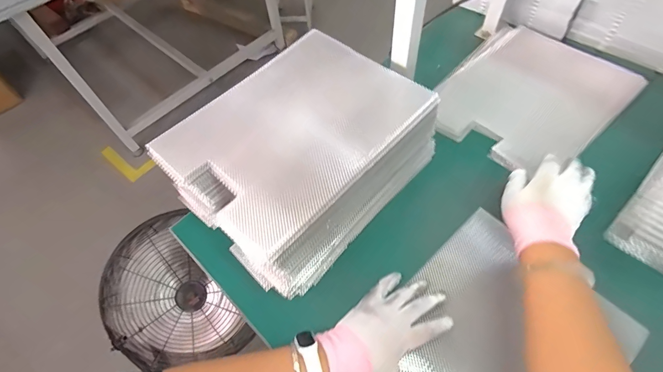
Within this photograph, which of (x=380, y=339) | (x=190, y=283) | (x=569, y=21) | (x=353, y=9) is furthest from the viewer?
(x=353, y=9)

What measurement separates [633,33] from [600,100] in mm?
150

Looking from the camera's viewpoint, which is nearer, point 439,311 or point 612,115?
point 439,311

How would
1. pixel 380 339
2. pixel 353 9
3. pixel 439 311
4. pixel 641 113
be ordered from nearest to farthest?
pixel 380 339, pixel 439 311, pixel 641 113, pixel 353 9

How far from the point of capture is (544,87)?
66.2 cm

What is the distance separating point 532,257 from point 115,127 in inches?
62.14

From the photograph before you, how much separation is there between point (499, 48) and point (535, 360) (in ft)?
2.007

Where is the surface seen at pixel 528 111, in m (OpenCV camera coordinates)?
(0.357, -0.135, 0.638)

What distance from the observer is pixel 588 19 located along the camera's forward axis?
27.25 inches

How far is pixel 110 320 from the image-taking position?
0.921 m

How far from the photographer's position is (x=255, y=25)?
7.818 feet

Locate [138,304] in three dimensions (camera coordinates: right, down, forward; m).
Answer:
(-0.508, 0.312, 0.926)

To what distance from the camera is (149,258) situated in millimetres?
950

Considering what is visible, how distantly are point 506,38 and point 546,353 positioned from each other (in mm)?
641

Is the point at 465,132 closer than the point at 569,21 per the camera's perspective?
Yes

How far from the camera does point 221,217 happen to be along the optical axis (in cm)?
43.5

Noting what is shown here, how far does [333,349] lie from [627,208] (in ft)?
1.333

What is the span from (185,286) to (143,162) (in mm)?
960

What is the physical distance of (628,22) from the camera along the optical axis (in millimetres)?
651

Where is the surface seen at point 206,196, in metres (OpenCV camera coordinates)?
(-0.178, 0.015, 0.502)

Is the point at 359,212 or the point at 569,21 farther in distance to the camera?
the point at 569,21

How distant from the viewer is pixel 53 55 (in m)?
1.110

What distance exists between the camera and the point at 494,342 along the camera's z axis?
0.472 m
